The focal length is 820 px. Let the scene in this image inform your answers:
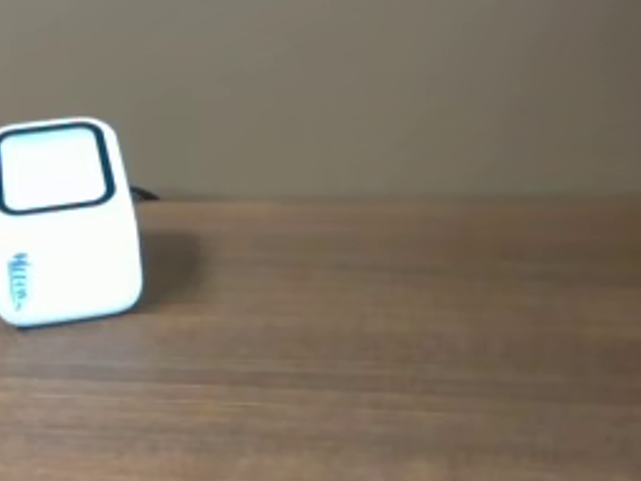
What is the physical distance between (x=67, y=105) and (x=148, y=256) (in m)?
0.141

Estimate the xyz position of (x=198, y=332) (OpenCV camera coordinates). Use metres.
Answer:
(-0.071, 0.053, 0.470)

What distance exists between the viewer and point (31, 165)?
19.11 inches

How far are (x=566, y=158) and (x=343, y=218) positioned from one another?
0.551 feet

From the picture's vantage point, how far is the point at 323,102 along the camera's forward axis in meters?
0.601

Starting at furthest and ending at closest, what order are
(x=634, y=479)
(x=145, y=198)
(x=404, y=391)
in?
1. (x=145, y=198)
2. (x=404, y=391)
3. (x=634, y=479)

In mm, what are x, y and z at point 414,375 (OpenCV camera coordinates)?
(46, 70, 440)

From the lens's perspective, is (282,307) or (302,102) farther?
(302,102)

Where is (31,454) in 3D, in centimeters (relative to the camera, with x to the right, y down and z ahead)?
(-13.6, 10.1, 37.2)

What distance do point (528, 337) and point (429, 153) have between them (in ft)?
0.629

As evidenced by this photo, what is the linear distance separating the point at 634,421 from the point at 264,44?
334mm

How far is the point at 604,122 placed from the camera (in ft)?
2.023

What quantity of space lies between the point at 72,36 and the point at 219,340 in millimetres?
260

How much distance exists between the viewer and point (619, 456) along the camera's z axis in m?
0.392

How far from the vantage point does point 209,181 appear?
2.065ft

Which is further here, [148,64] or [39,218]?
[148,64]

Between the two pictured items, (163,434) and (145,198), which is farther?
(145,198)

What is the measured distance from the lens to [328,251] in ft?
1.836

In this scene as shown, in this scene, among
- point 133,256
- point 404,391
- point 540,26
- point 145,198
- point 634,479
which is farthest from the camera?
point 145,198

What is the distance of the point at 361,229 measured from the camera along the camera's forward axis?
0.592m

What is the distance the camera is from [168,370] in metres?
0.436

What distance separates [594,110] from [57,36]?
0.384 metres

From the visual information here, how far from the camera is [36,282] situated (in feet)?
1.491
